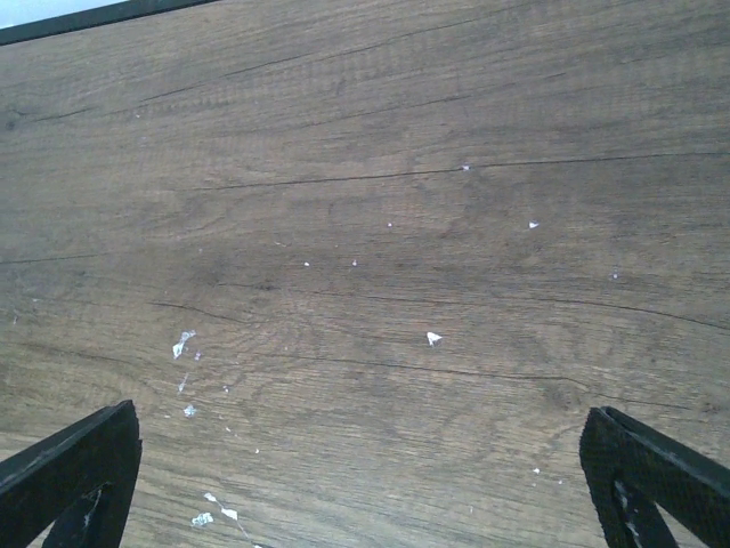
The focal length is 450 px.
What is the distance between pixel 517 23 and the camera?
0.28 meters

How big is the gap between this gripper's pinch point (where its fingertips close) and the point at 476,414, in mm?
165

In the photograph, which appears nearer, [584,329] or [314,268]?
[584,329]

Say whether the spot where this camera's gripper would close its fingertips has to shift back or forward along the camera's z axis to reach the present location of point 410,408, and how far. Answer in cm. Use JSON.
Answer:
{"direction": "forward", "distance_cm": 15.9}

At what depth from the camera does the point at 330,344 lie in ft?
0.91

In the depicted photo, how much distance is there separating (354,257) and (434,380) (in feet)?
0.30

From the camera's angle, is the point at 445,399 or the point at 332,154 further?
the point at 332,154

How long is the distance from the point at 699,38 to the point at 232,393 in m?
0.35

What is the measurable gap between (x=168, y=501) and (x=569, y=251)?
29.3 centimetres

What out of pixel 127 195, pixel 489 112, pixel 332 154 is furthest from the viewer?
pixel 127 195

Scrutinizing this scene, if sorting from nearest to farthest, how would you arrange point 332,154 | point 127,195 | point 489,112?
point 489,112 < point 332,154 < point 127,195

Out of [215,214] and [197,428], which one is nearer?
[197,428]

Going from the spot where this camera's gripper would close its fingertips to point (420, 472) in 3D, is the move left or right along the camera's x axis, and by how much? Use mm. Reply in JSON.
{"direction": "right", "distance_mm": 30}

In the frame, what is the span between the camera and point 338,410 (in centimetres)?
26.6

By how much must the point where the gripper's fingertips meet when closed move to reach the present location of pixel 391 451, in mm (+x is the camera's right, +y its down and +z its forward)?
(15, 66, 157)

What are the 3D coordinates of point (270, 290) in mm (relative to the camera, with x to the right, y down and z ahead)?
(-61, 11, 297)

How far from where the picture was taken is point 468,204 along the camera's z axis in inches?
10.61

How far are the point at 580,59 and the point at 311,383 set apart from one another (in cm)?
25.6

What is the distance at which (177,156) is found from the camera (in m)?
0.35

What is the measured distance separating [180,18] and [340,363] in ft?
1.08

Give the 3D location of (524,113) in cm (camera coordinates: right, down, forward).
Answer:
(9.9, -9.8, 27.1)

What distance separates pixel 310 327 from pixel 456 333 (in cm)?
9.1

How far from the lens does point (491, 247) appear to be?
260 mm

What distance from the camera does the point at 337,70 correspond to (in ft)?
1.05

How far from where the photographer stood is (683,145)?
24.0 centimetres

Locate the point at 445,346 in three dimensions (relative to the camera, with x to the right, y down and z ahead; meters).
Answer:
(0.047, 0.042, 0.256)

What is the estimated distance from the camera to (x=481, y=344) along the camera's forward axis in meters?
0.25
